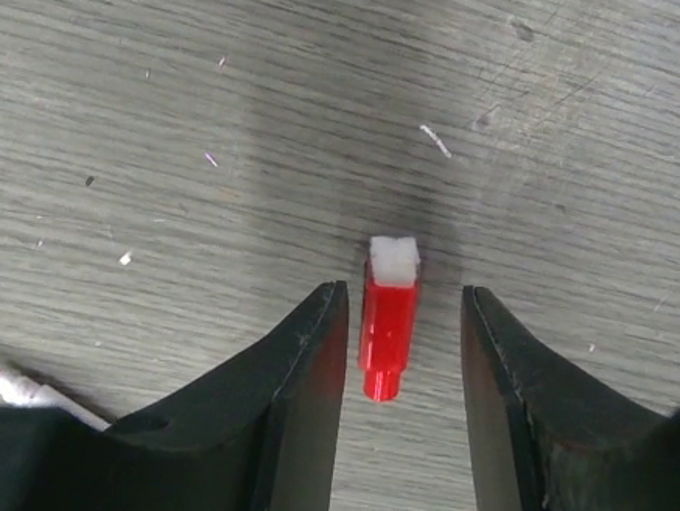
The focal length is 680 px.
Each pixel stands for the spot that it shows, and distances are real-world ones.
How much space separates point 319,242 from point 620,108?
0.073 m

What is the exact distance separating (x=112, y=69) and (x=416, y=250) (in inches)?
2.92

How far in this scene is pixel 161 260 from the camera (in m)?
0.161

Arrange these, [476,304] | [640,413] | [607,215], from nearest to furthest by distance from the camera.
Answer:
1. [640,413]
2. [476,304]
3. [607,215]

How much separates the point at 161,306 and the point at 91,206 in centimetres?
2.9

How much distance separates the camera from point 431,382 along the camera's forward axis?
176mm

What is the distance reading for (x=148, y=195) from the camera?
153 mm

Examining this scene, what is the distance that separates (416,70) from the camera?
137 millimetres

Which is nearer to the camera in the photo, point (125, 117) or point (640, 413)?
point (640, 413)

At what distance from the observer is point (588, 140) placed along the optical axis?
14.2 cm

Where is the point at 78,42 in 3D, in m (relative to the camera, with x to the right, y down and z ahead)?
(-0.051, -0.042, 0.137)

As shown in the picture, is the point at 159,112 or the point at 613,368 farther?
the point at 613,368

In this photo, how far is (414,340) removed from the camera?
170mm

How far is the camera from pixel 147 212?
155mm

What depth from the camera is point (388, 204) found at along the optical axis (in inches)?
5.98

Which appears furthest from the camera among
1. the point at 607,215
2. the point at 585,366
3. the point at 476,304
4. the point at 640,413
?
the point at 585,366

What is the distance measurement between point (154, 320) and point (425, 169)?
7.5 centimetres

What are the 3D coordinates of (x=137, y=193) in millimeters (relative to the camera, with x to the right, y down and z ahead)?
(-44, -14, 153)

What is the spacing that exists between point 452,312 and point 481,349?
0.198 feet

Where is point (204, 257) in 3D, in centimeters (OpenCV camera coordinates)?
(-3.1, 0.0, 16.0)

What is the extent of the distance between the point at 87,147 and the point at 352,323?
72mm

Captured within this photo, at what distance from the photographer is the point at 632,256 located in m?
0.155

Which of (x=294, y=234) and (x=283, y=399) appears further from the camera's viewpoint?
(x=294, y=234)
